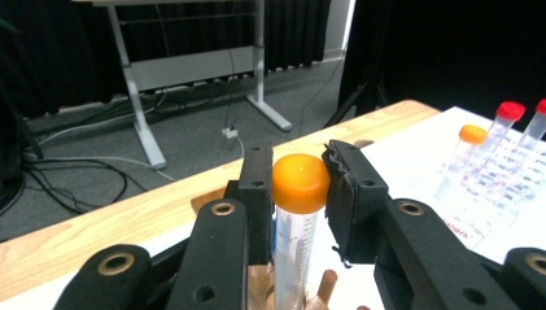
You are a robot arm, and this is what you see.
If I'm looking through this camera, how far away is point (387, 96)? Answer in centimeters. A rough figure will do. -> 149 cm from the camera.
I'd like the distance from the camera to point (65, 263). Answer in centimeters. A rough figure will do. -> It's about 29 cm away.
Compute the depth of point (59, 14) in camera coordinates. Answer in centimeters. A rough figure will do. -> It's 150 cm away.
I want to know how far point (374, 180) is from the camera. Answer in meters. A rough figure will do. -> It's 0.07 m away.
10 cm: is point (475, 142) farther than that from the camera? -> yes
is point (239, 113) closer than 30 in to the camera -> no
